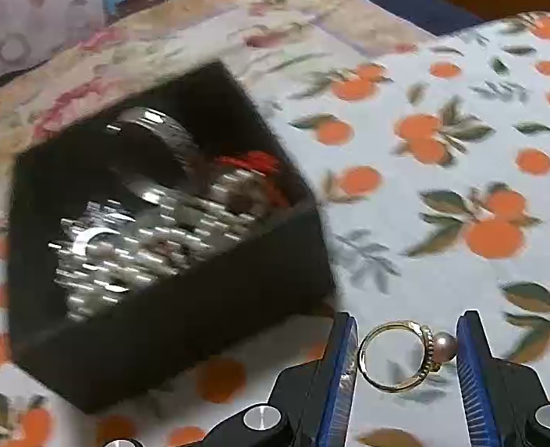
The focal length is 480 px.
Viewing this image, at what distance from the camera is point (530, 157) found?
8.97 inches

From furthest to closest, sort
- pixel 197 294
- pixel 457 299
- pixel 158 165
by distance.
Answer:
pixel 158 165 > pixel 457 299 > pixel 197 294

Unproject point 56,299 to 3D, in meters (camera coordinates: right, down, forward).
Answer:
(-0.107, 0.035, 0.212)

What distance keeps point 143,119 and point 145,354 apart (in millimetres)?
104

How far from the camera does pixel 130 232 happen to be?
0.229m

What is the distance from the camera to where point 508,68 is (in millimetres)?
286

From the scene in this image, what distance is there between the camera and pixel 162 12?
1214 millimetres

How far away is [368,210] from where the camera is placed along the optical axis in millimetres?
229

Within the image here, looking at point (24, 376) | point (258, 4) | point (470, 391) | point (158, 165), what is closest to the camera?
point (470, 391)

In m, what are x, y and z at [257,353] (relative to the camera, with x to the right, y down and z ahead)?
(-0.009, 0.053, 0.193)

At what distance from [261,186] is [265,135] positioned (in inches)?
0.86

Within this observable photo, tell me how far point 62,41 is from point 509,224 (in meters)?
2.048

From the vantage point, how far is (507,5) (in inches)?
52.77

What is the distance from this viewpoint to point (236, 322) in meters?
0.186

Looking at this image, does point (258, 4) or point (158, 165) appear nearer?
point (158, 165)

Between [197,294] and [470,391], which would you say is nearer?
[470,391]

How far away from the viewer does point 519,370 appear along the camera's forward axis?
87 mm

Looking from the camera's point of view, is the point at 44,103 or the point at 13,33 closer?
the point at 44,103

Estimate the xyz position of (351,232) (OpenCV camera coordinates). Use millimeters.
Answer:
(36, 4, 223)

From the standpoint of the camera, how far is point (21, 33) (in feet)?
5.538

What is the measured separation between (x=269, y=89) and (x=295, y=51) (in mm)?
146

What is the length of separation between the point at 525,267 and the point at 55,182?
0.789 ft
